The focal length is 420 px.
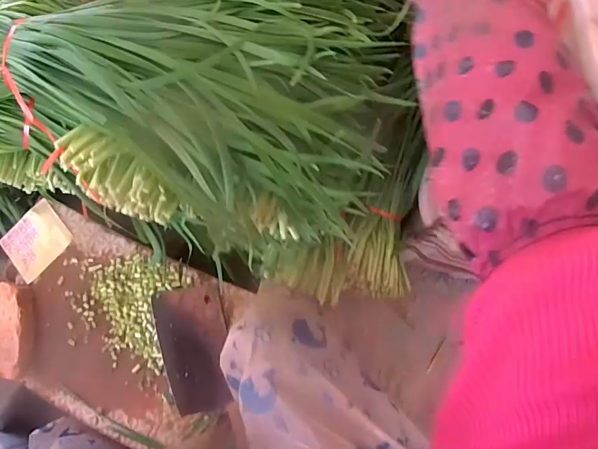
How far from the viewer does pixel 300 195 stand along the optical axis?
36.5 centimetres

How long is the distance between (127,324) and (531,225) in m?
0.576

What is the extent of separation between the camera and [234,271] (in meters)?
0.629

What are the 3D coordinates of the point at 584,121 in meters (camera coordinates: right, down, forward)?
(0.139, -0.043, 0.162)

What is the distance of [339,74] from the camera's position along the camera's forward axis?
385 millimetres

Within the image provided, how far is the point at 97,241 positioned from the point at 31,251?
0.126 metres

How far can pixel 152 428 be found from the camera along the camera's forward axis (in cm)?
55.3

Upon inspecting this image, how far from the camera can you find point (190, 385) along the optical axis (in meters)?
0.573

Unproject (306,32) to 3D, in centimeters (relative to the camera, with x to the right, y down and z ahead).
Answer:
(0.8, -17.4, 35.1)

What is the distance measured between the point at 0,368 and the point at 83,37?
1.654ft

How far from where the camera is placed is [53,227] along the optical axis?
0.609 m

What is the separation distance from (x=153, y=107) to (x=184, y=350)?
0.396 metres

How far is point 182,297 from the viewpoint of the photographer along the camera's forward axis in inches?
23.68

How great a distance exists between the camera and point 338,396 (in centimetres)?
42.5

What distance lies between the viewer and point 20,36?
284mm

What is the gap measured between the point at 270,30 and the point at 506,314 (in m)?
0.305

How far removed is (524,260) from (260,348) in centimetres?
34.0

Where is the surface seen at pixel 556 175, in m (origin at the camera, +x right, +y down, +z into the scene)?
(0.111, -0.016, 0.153)
